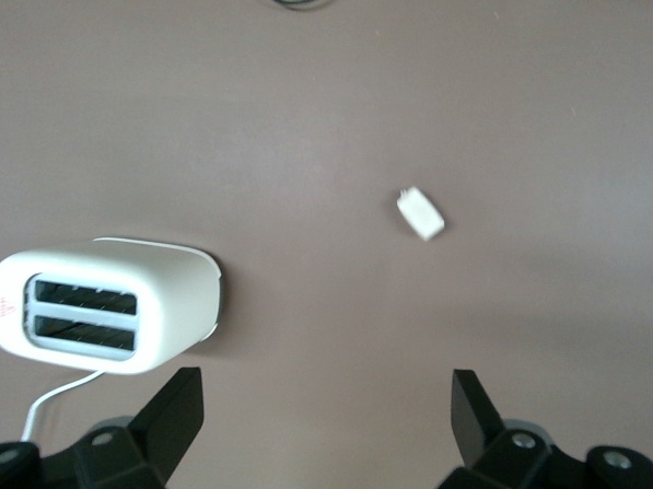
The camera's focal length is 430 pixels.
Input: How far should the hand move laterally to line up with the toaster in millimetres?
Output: 279 mm left
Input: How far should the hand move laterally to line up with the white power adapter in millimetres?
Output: 99 mm right
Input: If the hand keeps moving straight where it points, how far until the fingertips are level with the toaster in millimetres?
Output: 330 mm
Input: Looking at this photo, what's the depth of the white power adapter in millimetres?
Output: 555 mm
